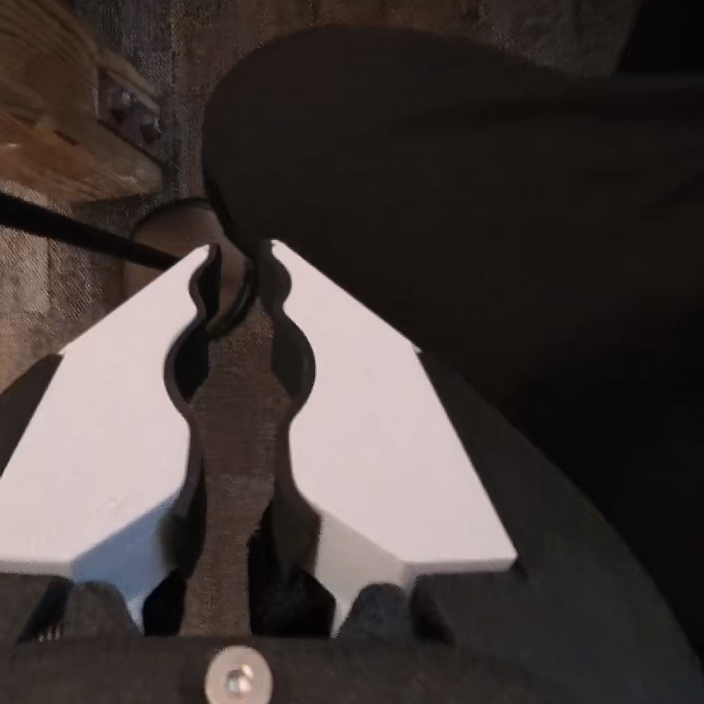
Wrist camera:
(1) Are the camera and pixel (550, 238) separated by more than 200mm?
Solution: No.
(2) Is distance camera to pixel (674, 418) smaller than 70mm?
Solution: No.
(3) Say whether pixel (419, 397) sits closer to the lens than pixel (700, 130) does.
Solution: Yes.
